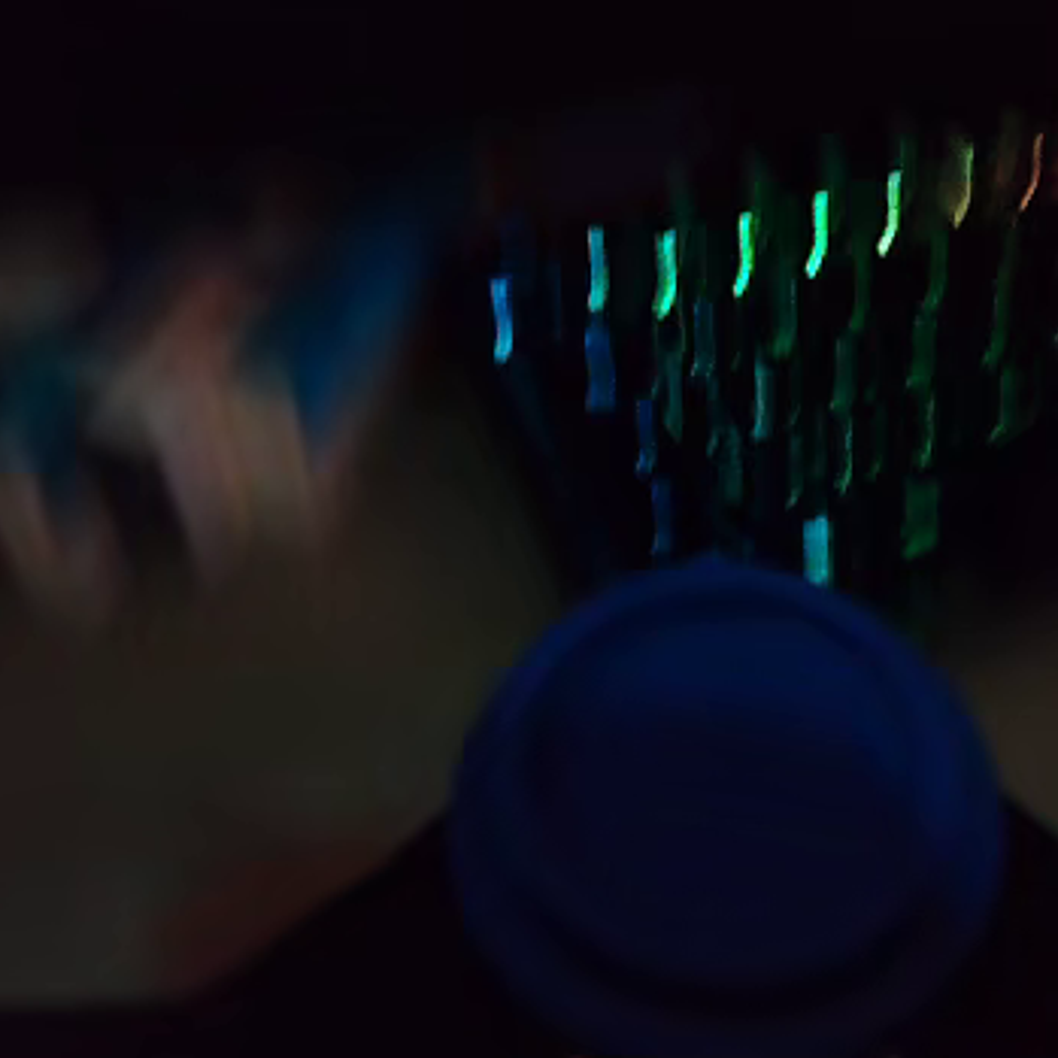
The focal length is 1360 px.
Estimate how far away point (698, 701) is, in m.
0.092
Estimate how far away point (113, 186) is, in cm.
20.6
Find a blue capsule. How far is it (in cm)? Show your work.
Location: (726, 810)
Edge pixels: (573, 1039), (878, 624)
Span in pixels = sqrt((878 - 573)^2 + (1039 - 624)^2) = 515 px
Real span ≈ 3.4 cm
Depth = focal length * real span / span in pixels = 1360 * 3.4 / 515 = 9.0 cm
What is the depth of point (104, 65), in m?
0.192
